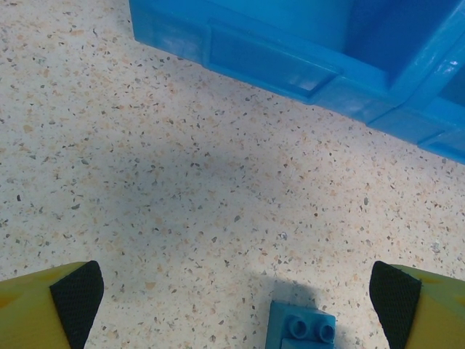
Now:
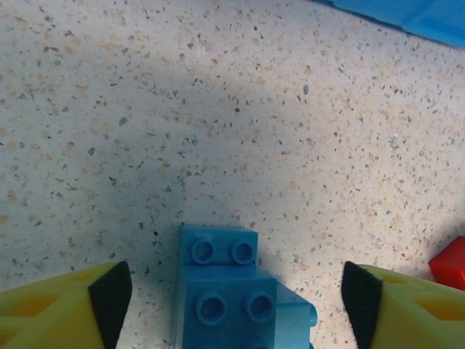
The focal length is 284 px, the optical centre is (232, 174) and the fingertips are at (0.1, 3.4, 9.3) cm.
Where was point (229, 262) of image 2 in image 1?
[315, 339]
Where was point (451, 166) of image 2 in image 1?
out of view
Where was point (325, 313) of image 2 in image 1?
out of view
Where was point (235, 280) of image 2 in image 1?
out of view
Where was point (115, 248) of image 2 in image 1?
[224, 316]
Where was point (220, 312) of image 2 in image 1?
out of view
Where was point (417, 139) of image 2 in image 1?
[455, 246]
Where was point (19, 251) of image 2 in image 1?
[159, 311]
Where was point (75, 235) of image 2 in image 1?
[197, 303]
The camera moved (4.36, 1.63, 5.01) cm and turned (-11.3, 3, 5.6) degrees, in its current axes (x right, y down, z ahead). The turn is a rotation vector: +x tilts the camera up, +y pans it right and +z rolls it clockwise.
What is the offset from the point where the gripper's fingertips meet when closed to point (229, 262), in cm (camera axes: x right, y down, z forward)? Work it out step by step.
Match in image 1: (315, 339)
Lens distortion: small
With the camera's turn undone = (315, 339) rotated by (11.3, -3, -5.6) degrees = (304, 262)
Shift in x = 304 − 229 = 75 px
Pixels from centre = 304 − 232 = 72 px
Depth = (focal length × move right − pixels from centre × move ahead) / shift = (284 × 4.36 − 72 × 5.01) / 75 = (1238.24 − 360.72) / 75 = 877.52 / 75 = 11.7 cm
Right of the camera = (x − centre x) × depth / focal length = (229 − 232) × 11.7 / 284 = -0.1 cm
Down from the camera = (y − centre y) × depth / focal length = (262 − 174) × 11.7 / 284 = 3.6 cm
From the fingertips = (right, down, depth) − fingertips = (-0.1, 3.6, 11.7) − (0.1, 3.4, 9.3) = (-0.2, 0.2, 2.4) cm
Between the fingers? no
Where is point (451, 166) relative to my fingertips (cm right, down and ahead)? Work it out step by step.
Match in image 1: out of view, so can't triangulate
Depth by eye ≈ 17.8 cm
Right of the camera ≈ 13.9 cm
Down from the camera ≈ -0.5 cm
From the fingertips = (right, down, depth) − fingertips = (13.9, -0.5, 17.8) − (0.1, 3.4, 9.3) = (13.8, -3.9, 8.5) cm
Between the fingers? no
